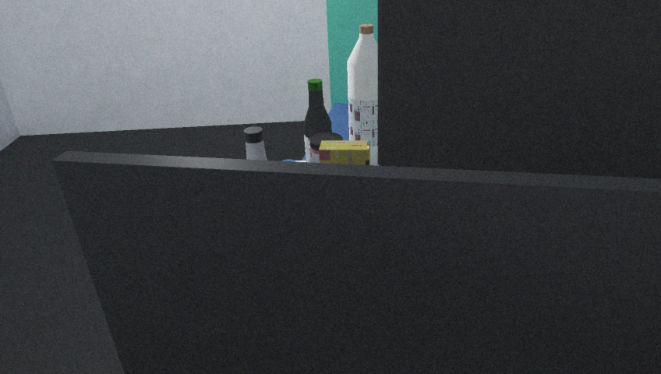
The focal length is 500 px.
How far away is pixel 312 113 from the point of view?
3.414 ft

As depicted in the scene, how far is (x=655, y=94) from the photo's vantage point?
496mm

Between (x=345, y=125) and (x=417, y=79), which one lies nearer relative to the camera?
(x=417, y=79)

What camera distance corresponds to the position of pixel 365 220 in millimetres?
402

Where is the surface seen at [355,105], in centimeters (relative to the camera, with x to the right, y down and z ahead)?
(5.8, -18.6, 114.8)

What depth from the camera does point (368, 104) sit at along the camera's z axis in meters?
1.136

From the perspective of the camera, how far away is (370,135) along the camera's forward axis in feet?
3.846

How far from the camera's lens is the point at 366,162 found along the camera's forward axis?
887 millimetres

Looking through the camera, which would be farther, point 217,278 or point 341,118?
point 341,118

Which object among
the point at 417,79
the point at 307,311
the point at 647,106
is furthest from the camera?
the point at 417,79

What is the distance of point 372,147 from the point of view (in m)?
1.188

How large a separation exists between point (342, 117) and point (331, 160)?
0.611m

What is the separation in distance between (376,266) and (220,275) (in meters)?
0.145

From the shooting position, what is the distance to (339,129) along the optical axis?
1.398 m

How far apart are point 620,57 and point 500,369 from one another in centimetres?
33.3

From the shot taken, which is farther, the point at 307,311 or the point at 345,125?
the point at 345,125

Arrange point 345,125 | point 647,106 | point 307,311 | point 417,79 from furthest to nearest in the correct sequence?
1. point 345,125
2. point 417,79
3. point 647,106
4. point 307,311

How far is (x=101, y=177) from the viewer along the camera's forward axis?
433 mm

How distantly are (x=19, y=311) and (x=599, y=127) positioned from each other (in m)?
2.205

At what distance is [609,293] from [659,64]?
24.4 centimetres

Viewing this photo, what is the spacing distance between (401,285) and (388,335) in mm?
60

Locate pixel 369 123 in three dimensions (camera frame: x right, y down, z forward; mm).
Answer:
(89, -146, 1158)

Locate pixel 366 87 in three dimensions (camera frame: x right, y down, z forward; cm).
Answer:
(8.0, -22.1, 111.8)
